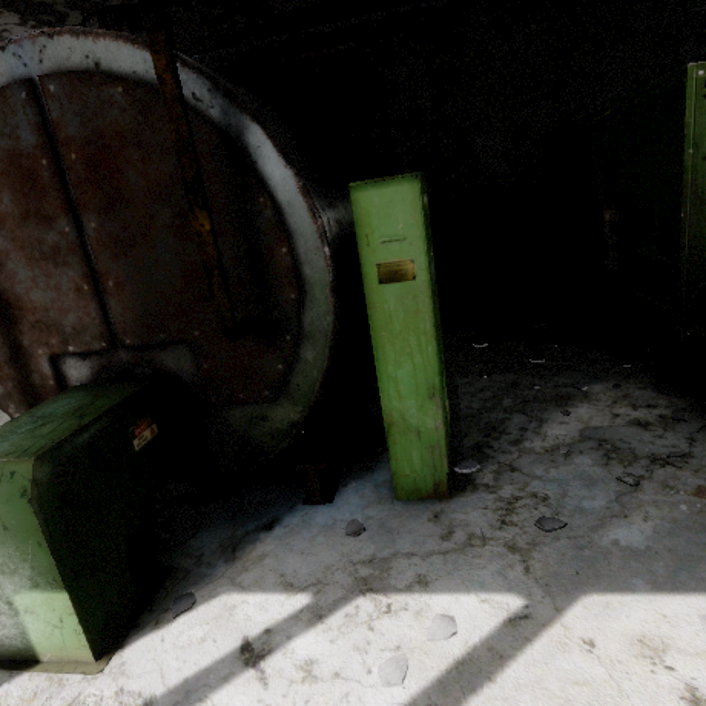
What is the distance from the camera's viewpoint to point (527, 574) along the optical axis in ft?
9.97

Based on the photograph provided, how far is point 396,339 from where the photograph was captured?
356 cm

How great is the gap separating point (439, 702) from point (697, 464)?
9.27 ft

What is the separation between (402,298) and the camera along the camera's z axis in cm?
346

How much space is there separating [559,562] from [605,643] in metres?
0.60

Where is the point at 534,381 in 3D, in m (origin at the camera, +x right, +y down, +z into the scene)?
(2.17, 0.33, 5.82)

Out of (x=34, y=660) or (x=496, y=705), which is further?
(x=34, y=660)

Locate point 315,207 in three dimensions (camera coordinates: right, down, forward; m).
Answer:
(-0.25, -0.99, 3.36)

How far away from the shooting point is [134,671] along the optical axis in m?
2.83

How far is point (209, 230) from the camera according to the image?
3.10 meters

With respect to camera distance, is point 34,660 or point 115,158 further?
point 115,158

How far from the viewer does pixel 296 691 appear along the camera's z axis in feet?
8.36

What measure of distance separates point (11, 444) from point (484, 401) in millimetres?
4353

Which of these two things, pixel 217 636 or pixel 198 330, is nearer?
pixel 217 636

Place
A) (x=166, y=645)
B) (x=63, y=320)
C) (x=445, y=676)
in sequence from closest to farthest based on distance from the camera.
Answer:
1. (x=445, y=676)
2. (x=166, y=645)
3. (x=63, y=320)

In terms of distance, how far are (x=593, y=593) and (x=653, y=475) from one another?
4.61 feet

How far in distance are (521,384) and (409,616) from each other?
356 centimetres

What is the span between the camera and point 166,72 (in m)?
2.83

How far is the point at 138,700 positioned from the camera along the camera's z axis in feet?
8.68

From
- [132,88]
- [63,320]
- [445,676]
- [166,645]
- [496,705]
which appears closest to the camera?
[496,705]

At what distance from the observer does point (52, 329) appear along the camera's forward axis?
3.96m

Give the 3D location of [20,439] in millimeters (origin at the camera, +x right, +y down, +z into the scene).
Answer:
(-1962, 510, 2930)

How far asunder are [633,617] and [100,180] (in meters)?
4.32
